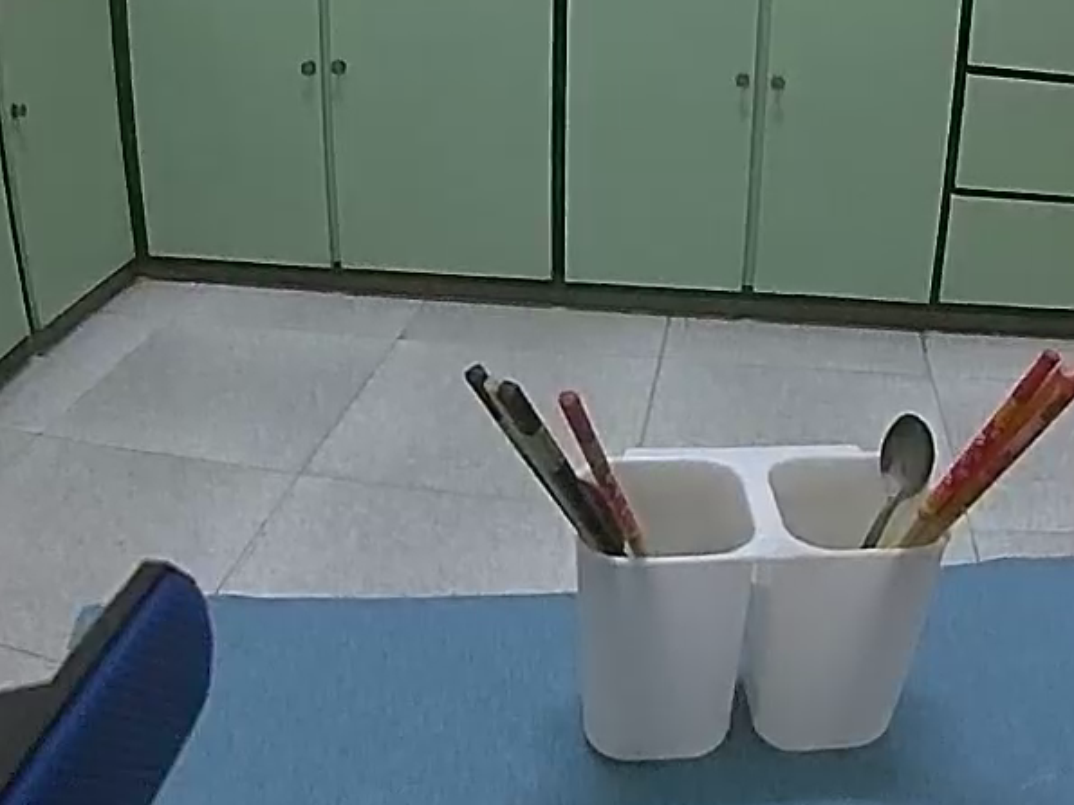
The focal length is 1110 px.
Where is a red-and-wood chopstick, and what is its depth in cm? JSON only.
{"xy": [634, 544], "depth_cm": 40.6}
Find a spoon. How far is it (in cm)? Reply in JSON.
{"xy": [905, 455], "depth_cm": 46.7}
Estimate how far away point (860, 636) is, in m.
0.434
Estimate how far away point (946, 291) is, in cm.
209.6
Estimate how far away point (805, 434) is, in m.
1.744
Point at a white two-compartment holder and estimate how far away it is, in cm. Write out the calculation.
Position in the image: (755, 592)
Edge pixels: (577, 607), (927, 597)
Apparent span = sqrt((927 - 577)**2 + (607 - 597)**2) = 350 px
Real span ~ 14.2 cm
Distance = focal length * real span / apparent span = 1110 * 14.2 / 350 = 45.0 cm
